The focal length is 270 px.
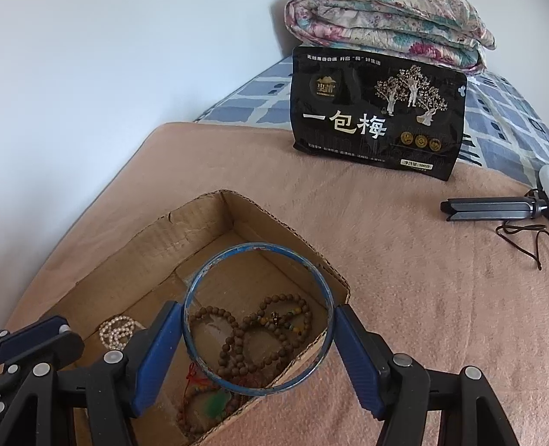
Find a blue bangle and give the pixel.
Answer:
[209,371]

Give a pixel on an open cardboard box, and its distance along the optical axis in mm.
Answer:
[183,216], 248 mm

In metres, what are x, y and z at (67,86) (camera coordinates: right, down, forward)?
(-0.323, -0.225, 0.284)

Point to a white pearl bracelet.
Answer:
(117, 330)

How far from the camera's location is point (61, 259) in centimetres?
29.9

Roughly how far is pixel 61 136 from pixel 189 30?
0.380m

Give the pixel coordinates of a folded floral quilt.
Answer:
(387, 22)

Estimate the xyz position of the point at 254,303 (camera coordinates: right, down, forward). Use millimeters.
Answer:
(-18, 72, 231)

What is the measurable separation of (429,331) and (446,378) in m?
0.156

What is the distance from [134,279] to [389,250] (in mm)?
262

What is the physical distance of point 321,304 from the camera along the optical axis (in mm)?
220

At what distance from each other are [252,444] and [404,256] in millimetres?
224

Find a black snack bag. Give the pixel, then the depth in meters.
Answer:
[377, 112], 0.304 meters

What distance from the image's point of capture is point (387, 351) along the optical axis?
0.265 feet

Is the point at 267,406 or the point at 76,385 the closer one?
the point at 76,385

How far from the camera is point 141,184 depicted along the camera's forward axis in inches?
15.17

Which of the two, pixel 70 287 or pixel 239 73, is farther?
pixel 239 73

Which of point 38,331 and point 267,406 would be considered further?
point 267,406

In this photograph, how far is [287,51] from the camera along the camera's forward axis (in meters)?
0.906

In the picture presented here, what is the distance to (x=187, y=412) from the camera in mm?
166

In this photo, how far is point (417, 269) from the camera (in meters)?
0.237

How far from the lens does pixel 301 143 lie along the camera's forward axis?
372 mm
